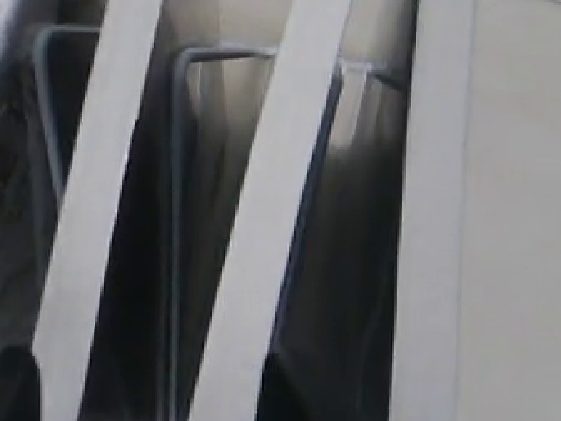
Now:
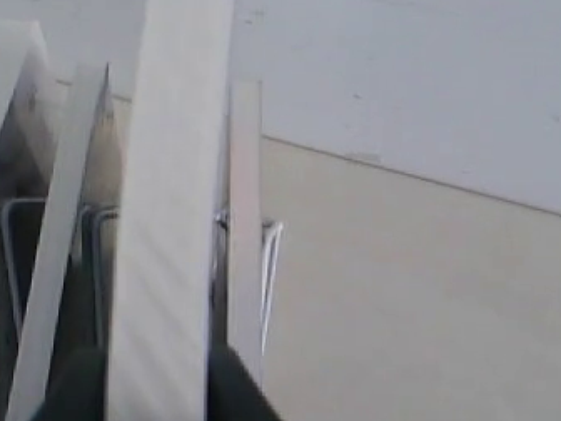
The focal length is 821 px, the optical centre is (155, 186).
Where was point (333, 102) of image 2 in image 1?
out of view
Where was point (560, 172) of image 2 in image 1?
out of view
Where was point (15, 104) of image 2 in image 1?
out of view
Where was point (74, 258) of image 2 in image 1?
[144, 122]
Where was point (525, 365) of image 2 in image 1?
out of view
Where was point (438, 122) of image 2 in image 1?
out of view
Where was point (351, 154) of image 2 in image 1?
out of view
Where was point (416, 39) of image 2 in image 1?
out of view
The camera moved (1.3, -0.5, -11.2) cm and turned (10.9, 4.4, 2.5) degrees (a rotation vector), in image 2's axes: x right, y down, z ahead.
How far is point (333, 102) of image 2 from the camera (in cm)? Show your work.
Same point in image 1: out of view, so can't triangulate
Estimated depth ≈ 46.6 cm
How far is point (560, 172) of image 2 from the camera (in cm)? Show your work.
Same point in image 1: out of view, so can't triangulate
Estimated depth ≈ 44.7 cm
